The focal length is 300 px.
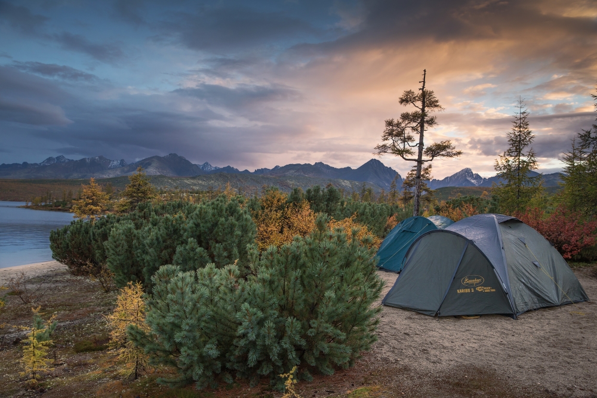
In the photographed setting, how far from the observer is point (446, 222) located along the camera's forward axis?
15.9 metres

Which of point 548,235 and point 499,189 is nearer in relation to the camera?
point 548,235

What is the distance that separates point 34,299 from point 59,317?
494 cm

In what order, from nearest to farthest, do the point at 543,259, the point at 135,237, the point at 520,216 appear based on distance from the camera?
the point at 543,259 → the point at 135,237 → the point at 520,216

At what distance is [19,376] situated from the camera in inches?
252

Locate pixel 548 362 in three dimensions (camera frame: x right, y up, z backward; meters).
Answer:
(4.77, -3.13, -5.69)

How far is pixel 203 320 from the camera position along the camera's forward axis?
14.9 ft

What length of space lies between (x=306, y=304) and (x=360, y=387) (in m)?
1.57

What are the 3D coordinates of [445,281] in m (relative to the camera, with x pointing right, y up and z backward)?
(4.26, -2.41, -8.66)

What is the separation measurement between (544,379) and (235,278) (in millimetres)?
5532

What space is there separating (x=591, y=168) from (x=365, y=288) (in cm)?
1931

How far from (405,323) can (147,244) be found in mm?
8337

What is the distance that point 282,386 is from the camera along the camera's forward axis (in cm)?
463

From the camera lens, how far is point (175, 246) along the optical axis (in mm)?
10180

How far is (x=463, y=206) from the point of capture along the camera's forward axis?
26.6 meters

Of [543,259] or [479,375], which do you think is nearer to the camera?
[479,375]

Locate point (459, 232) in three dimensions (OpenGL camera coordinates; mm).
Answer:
(5041, -1044, -9297)

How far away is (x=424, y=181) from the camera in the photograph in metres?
25.8

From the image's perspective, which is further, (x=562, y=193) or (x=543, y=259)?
(x=562, y=193)

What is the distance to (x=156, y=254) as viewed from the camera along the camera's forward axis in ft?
32.2

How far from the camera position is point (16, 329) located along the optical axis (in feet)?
32.9

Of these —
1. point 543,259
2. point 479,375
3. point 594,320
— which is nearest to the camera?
point 479,375

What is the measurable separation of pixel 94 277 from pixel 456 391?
17915 millimetres
